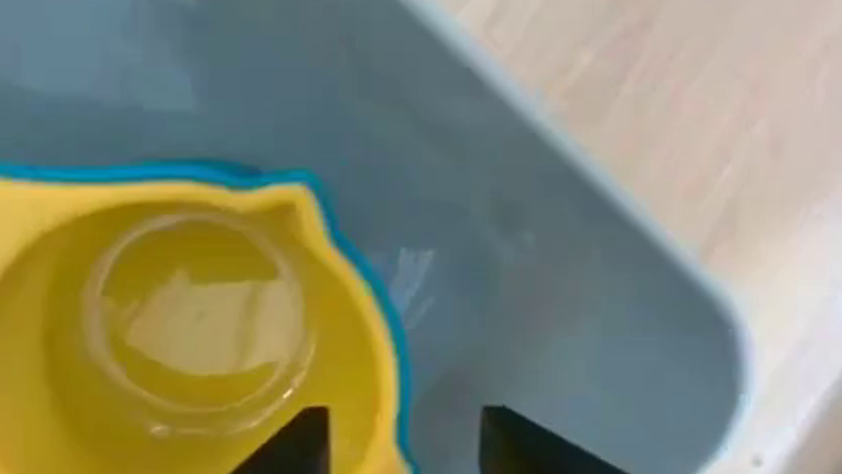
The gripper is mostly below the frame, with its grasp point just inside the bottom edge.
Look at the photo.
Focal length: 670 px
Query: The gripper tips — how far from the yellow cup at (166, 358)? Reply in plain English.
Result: 8.1 cm in a straight line.
